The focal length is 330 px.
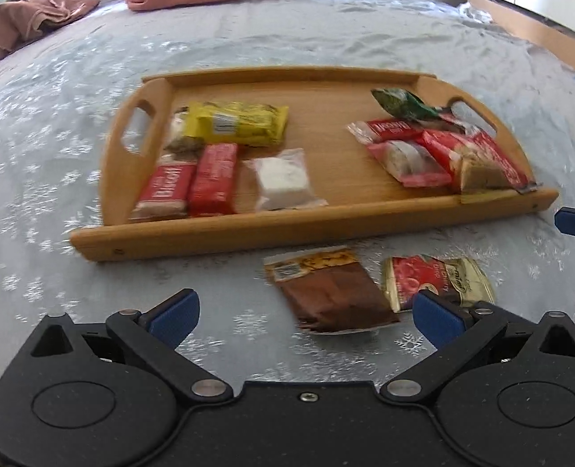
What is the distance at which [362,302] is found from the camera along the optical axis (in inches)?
6.30

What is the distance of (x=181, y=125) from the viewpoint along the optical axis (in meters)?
0.257

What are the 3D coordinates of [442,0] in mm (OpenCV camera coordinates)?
(822, -1254, 1325)

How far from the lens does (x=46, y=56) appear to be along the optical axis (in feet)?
1.675

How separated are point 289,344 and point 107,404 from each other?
117mm

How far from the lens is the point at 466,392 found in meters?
0.054

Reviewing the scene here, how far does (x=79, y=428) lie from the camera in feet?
0.144

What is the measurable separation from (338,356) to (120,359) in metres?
0.105

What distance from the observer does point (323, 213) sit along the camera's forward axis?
0.192m

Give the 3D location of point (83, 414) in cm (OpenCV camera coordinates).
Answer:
(-3.9, 3.5, 4.8)

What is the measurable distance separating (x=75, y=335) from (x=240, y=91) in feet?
1.063

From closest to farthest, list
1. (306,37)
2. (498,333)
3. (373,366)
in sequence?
1. (498,333)
2. (373,366)
3. (306,37)

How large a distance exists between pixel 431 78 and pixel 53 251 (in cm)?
44.0

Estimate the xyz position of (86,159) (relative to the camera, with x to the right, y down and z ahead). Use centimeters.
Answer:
(-18.0, -6.2, 25.1)

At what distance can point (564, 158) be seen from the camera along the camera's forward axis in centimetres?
29.4

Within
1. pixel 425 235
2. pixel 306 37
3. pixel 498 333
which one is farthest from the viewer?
pixel 306 37

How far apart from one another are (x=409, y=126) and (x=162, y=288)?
0.836 ft

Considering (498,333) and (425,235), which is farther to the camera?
(425,235)

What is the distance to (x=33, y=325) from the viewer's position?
0.149 m

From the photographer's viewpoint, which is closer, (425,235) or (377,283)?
(377,283)

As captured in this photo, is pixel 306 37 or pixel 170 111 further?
pixel 306 37

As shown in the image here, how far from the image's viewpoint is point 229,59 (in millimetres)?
425

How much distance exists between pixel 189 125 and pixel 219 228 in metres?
0.111
